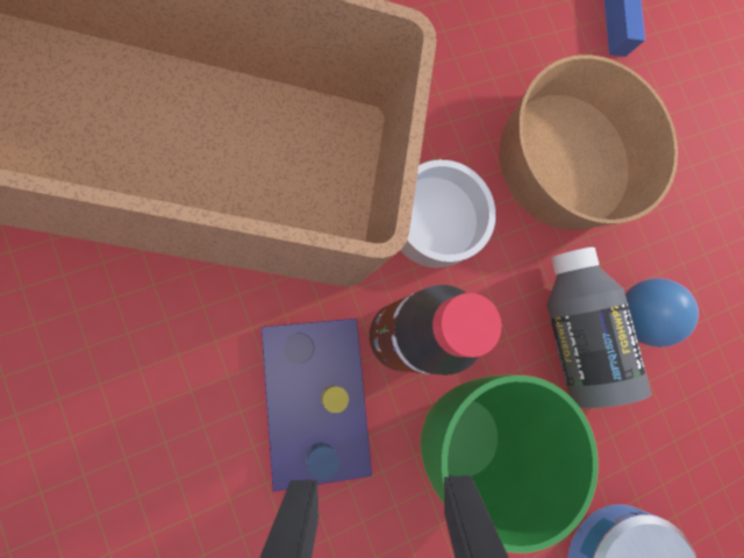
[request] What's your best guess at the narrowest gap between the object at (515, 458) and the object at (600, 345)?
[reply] 39 millimetres
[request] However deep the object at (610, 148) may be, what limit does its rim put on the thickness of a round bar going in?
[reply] 123 millimetres
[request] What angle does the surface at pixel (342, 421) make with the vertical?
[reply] 90 degrees
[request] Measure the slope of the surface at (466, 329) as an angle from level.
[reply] 0 degrees
